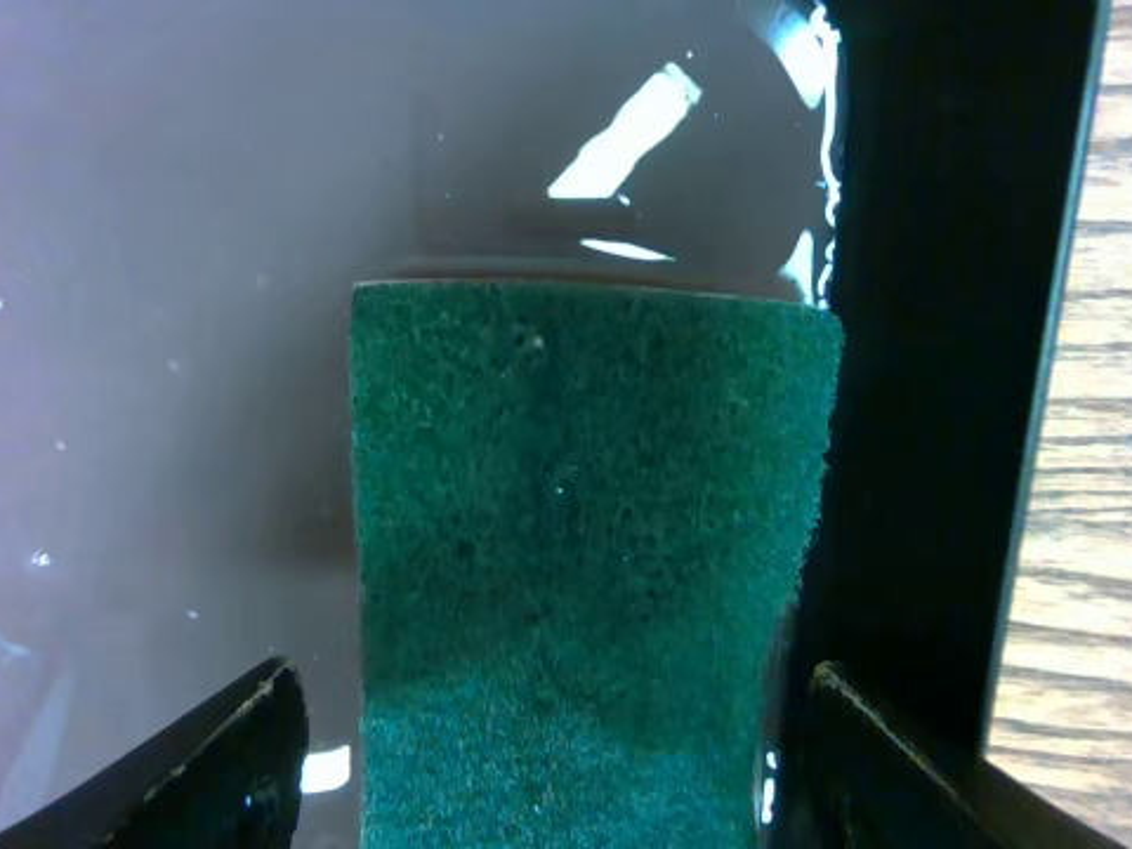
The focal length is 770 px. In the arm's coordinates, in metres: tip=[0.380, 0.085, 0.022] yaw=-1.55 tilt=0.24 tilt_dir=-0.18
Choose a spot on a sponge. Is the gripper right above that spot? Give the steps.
Sponge: at (593, 416)
Where the gripper would land: (550, 702)
Offset right in the image ≈ 0.005 m
Offset up in the image ≈ 0.037 m
Image right, in the arm's axes = (cos(yaw), sin(yaw)) = (cos(-1.55), sin(-1.55)) = (0.021, -1.000)
Image up, in the arm's axes = (-sin(yaw), cos(yaw)) = (1.000, 0.021)
Move = offset right * image right + offset up * image up = 0.005 * (0.021, -1.000) + 0.037 * (1.000, 0.021) = (0.037, -0.004) m
Target = tip + move = (0.380, 0.085) + (0.037, -0.004) = (0.417, 0.081) m
Distance to move = sqrt(0.037^2 + (-0.004)^2) = 0.037 m
Lined up (within 0.02 m)? 0.037 >= 0.02, so no
